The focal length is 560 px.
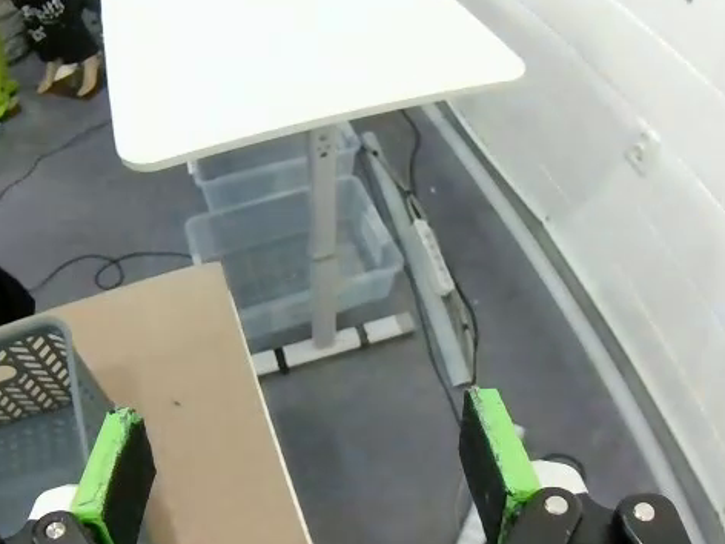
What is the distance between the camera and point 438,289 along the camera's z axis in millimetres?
1589

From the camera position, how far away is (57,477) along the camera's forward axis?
0.411 m

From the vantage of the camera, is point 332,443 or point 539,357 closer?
point 332,443

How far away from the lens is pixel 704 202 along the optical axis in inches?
40.68

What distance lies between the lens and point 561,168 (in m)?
1.508

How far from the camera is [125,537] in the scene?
10.1cm

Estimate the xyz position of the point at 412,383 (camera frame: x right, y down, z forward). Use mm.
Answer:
(133, 290, 1447)

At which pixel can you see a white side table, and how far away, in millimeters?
[289,31], 803 millimeters

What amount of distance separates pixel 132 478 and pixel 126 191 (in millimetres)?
1905

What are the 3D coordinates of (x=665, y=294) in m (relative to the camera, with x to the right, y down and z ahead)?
(0.737, 0.048, 1.225)

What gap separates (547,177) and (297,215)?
753mm

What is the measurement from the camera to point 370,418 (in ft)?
4.554

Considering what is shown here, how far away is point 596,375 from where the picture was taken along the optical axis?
1469 millimetres

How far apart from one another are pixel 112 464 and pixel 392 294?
150.7 centimetres

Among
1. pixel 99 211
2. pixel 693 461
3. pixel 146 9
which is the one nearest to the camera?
pixel 146 9

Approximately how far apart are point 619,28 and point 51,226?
5.962 feet

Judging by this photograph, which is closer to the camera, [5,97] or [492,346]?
[492,346]

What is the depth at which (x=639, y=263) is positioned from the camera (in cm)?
129.4
